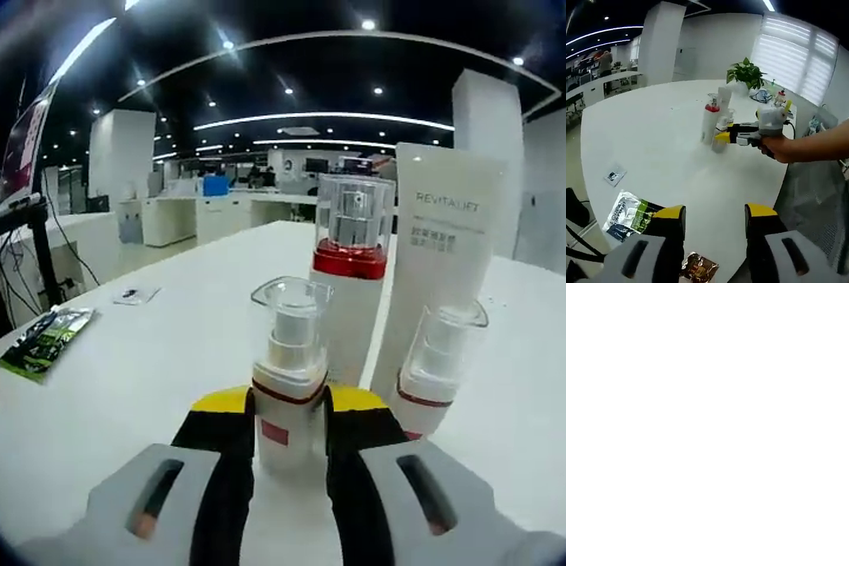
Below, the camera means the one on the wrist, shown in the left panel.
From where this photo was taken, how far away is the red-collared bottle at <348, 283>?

11.1 centimetres

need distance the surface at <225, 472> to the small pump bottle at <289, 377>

4.4 centimetres

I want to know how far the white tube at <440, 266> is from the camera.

9.2 centimetres

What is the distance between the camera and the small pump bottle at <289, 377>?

9.0 centimetres

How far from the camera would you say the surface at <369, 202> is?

10.7 centimetres

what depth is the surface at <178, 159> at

507.3 centimetres

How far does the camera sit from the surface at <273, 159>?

516.1 centimetres

